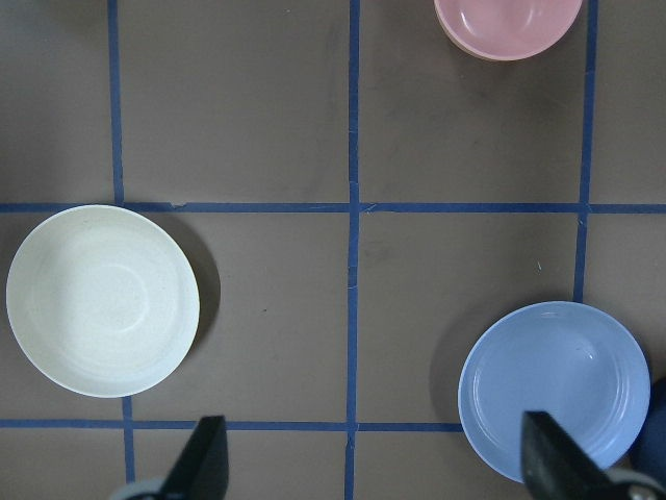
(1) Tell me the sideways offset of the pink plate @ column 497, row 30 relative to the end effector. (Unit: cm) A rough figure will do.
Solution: 15 centimeters right
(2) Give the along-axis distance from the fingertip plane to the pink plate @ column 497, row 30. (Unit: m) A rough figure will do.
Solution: 0.35 meters
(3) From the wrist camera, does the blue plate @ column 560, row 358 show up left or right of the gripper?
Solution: Right
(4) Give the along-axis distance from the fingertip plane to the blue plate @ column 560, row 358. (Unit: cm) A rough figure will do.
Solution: 35 centimeters
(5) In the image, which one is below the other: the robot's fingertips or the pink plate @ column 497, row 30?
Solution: The robot's fingertips
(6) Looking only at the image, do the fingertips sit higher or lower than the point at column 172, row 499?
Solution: Higher
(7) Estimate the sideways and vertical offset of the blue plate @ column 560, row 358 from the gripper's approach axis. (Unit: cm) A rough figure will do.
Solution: 23 centimeters right, 10 centimeters down
